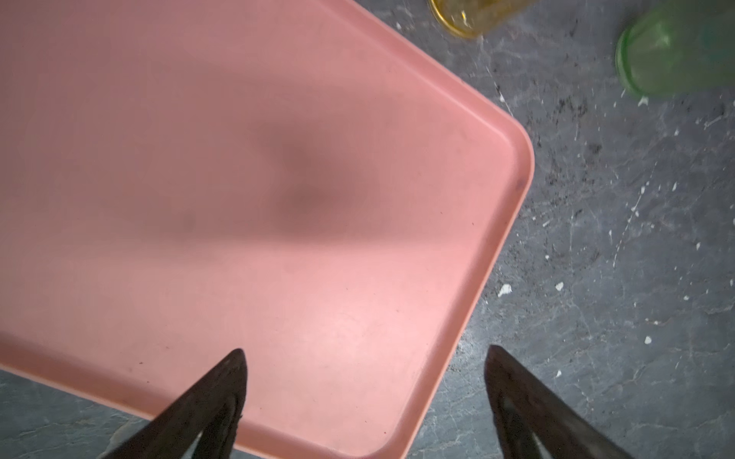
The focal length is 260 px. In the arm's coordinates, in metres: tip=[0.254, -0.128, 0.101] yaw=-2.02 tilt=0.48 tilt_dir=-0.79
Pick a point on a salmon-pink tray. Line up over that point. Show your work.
Salmon-pink tray: at (264, 187)
Where the gripper would land: (343, 293)
Gap right in the picture: about -0.052 m
Gap up in the picture: about 0.069 m
Picture right, in the arm's axes = (cos(yaw), sin(yaw)) = (cos(-2.02), sin(-2.02)) = (-0.434, -0.901)
Picture up, in the arm's axes = (-sin(yaw), cos(yaw)) = (0.901, -0.434)
Move = gap right * picture right + gap up * picture up = -0.052 * (-0.434, -0.901) + 0.069 * (0.901, -0.434) = (0.085, 0.017) m
Goal = tip + move = (0.254, -0.128) + (0.085, 0.017) = (0.339, -0.111) m
Length of the move = sqrt(0.085^2 + 0.017^2) = 0.087 m
Lined up already (within 0.02 m)? 0.087 >= 0.02, so no
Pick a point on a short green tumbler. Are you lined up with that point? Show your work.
Short green tumbler: at (672, 42)
Where the gripper would land: (343, 293)
Gap right in the picture: about 0.226 m
Gap up in the picture: about 0.164 m
Picture right, in the arm's axes = (cos(yaw), sin(yaw)) = (cos(-2.02), sin(-2.02)) = (-0.434, -0.901)
Picture up, in the arm's axes = (-sin(yaw), cos(yaw)) = (0.901, -0.434)
Move = gap right * picture right + gap up * picture up = 0.226 * (-0.434, -0.901) + 0.164 * (0.901, -0.434) = (0.050, -0.275) m
Goal = tip + move = (0.254, -0.128) + (0.050, -0.275) = (0.304, -0.403) m
Length of the move = sqrt(0.050^2 + (-0.275)^2) = 0.280 m
Lined up (within 0.02 m)? 0.280 >= 0.02, so no
